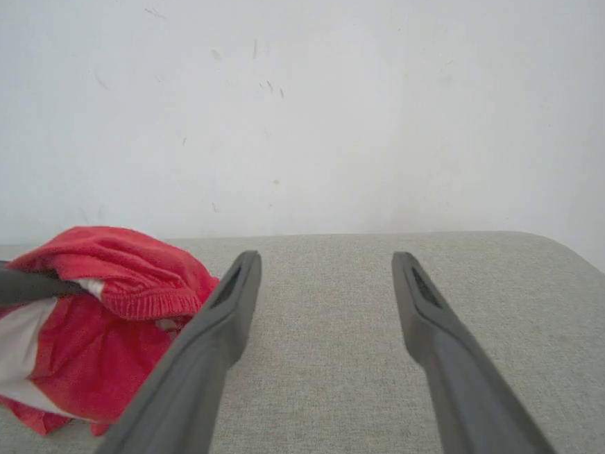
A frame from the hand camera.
What's the camera's distance to the spot at pixel <585, 41>?
Answer: 19 in
What's the camera's distance to the spot at pixel <365, 320>?
Answer: 13 in
What's the camera's distance to the spot at pixel <582, 379>?
Answer: 10 in
